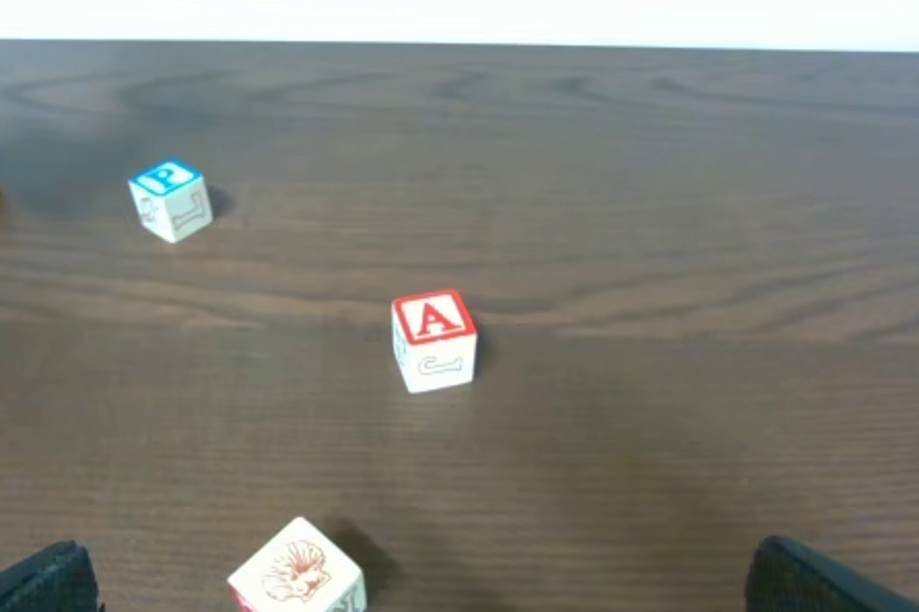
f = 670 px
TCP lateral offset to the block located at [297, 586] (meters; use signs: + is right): -0.04
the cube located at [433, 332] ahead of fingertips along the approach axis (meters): 0.18
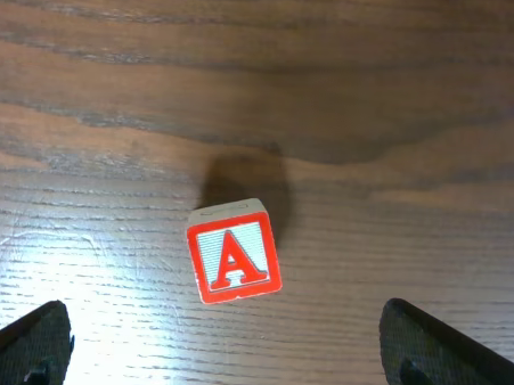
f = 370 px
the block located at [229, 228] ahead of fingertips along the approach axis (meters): 0.04
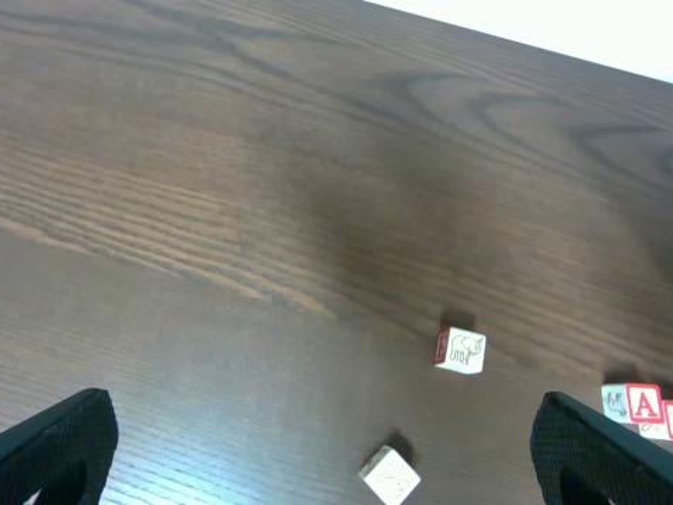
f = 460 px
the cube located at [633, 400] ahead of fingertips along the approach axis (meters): 0.20
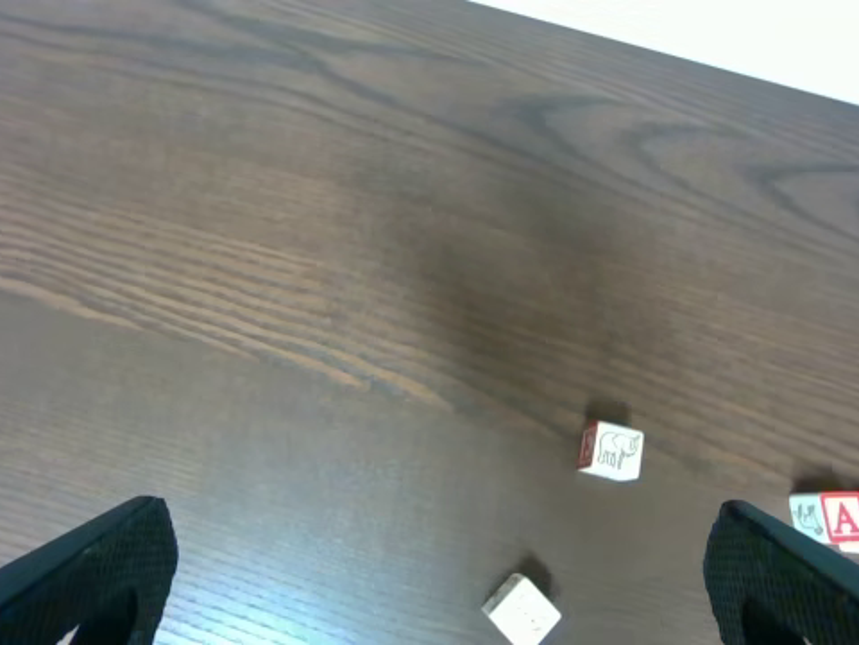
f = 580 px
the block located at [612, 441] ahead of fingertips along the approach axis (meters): 0.22
